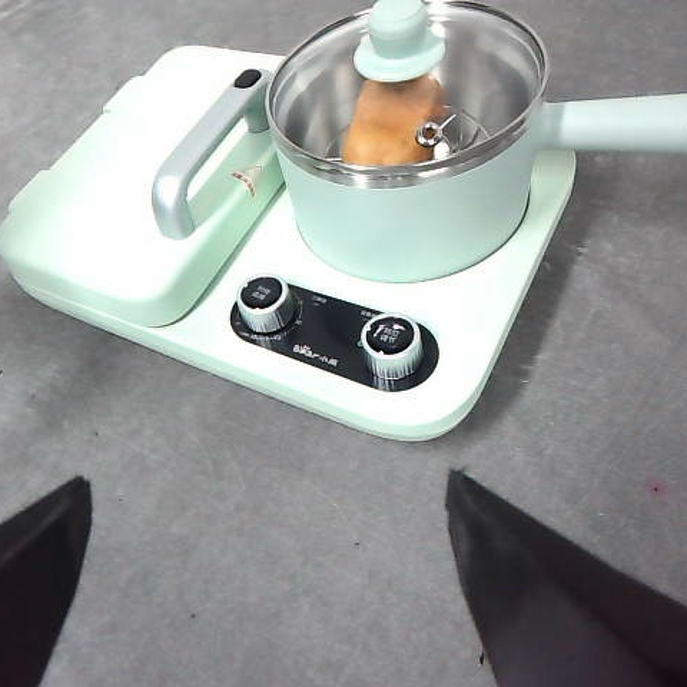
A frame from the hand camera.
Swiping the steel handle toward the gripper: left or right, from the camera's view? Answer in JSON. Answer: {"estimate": "right"}
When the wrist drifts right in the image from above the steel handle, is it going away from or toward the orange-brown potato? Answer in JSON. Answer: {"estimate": "toward"}
